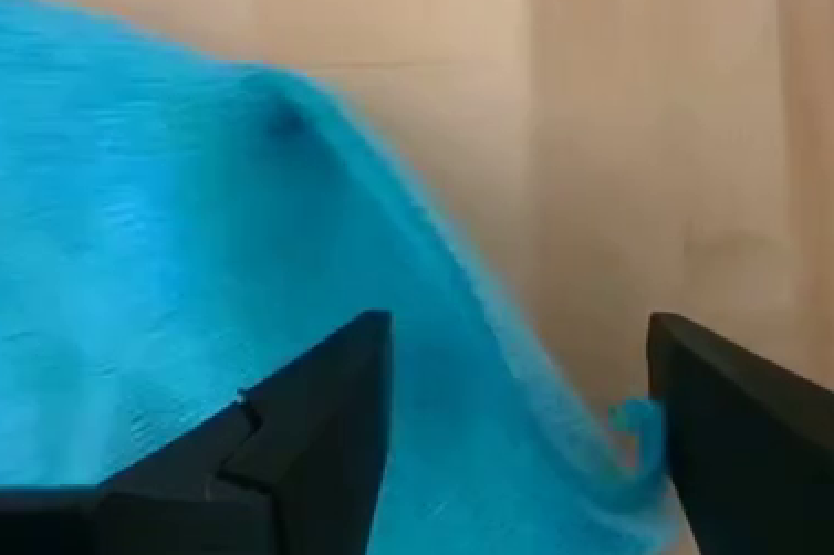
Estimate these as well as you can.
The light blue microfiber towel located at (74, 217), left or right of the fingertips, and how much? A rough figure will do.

7 centimeters left

